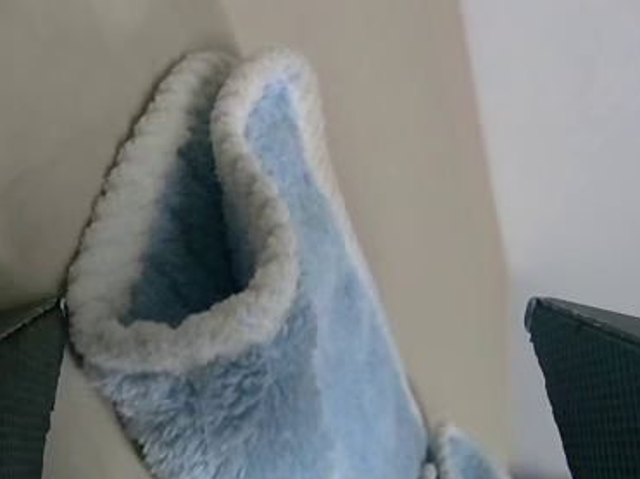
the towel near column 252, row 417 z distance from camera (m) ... 0.12
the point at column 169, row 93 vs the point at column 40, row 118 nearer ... point at column 40, row 118
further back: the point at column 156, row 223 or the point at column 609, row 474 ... point at column 156, row 223
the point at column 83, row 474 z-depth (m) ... 0.09
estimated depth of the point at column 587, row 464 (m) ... 0.09
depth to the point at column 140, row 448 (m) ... 0.10
